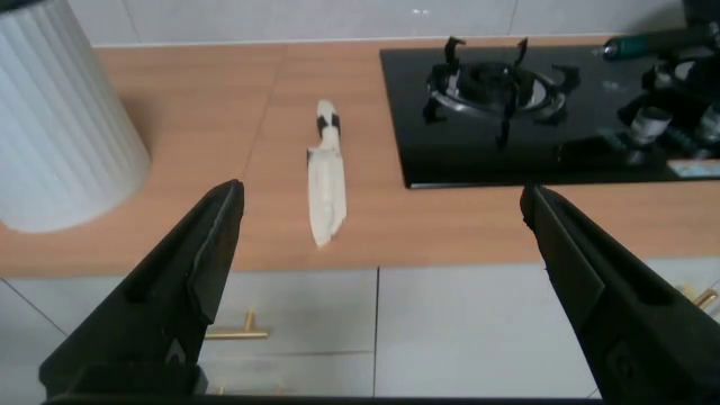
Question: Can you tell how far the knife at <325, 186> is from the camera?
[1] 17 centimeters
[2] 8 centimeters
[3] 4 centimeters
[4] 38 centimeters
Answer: 4

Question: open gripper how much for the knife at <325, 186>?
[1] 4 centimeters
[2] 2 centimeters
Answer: 1

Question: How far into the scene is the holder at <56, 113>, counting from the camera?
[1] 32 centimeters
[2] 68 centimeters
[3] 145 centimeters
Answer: 1

